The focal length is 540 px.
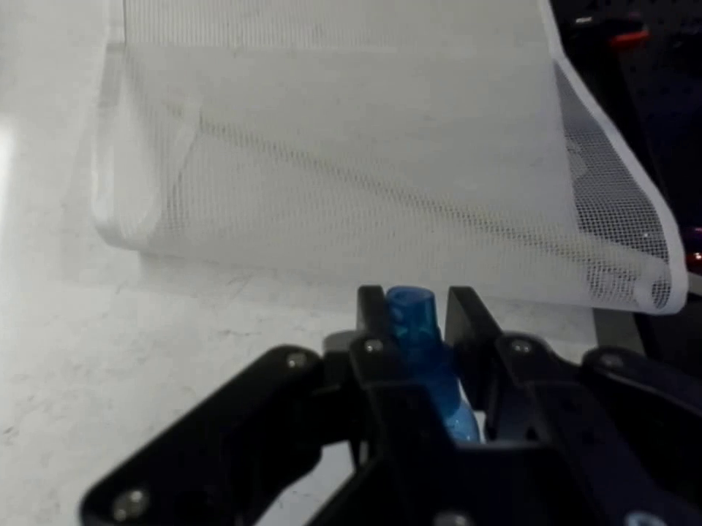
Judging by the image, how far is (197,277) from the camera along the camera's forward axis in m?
0.288

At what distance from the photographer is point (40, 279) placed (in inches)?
10.61

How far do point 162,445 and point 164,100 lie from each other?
26.6cm

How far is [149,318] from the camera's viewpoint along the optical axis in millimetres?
276

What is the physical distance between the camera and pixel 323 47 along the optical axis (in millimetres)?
345

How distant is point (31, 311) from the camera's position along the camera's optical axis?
26.4 cm

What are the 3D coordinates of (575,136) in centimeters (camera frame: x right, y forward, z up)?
(14.7, 36.4, 8.4)

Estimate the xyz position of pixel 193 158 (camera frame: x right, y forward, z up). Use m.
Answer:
(-0.091, 0.305, 0.061)

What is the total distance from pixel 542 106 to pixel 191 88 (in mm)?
229

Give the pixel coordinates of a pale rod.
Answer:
[698, 284]

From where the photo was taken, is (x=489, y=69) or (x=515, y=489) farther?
(x=489, y=69)

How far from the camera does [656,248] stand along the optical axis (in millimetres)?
310

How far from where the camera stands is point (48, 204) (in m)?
0.281

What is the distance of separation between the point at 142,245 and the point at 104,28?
0.143 m

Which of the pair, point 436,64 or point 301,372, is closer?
point 301,372

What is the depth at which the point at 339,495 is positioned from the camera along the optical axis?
0.086 m

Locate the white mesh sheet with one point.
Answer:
(342, 158)

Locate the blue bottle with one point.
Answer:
(419,339)

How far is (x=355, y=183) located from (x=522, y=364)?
0.216 metres

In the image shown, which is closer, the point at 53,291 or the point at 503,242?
the point at 53,291
